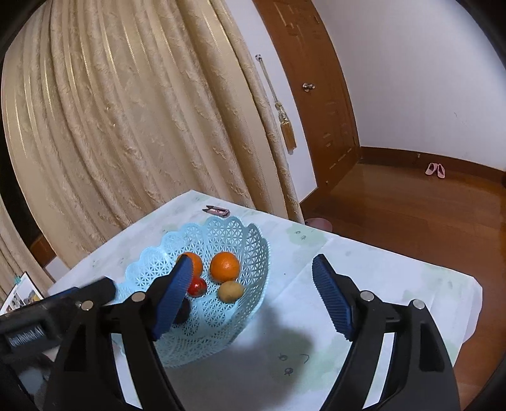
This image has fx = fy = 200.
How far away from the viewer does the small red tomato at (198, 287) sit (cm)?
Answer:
20.9 cm or so.
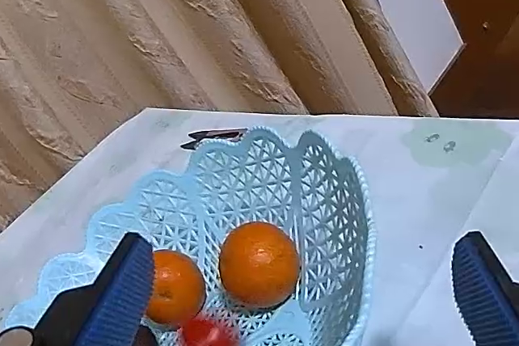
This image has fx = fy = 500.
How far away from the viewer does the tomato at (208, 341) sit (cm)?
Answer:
19.6 cm or so.
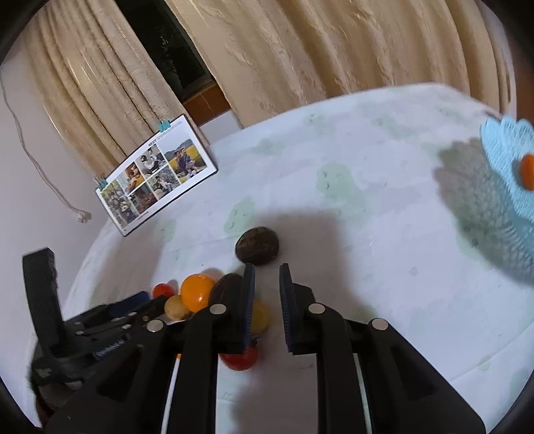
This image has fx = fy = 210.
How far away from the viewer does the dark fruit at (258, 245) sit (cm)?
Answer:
18.2 cm or so.
